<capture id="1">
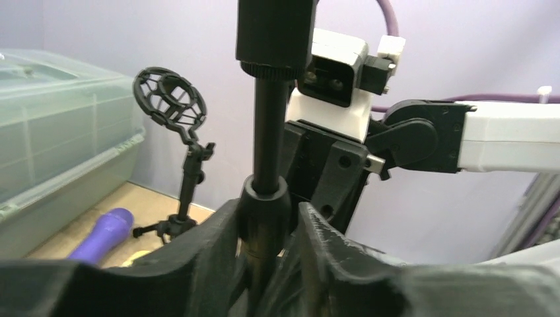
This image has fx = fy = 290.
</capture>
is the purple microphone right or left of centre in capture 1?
left
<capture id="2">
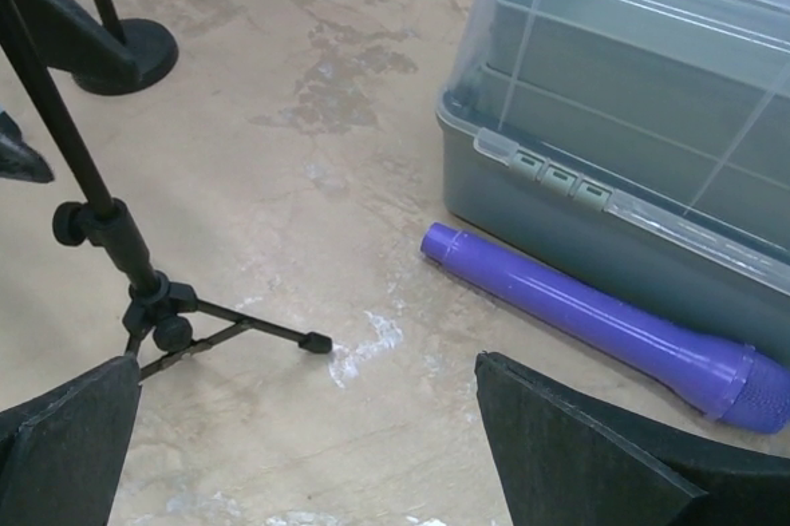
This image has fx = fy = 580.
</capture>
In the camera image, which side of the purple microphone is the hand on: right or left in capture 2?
left
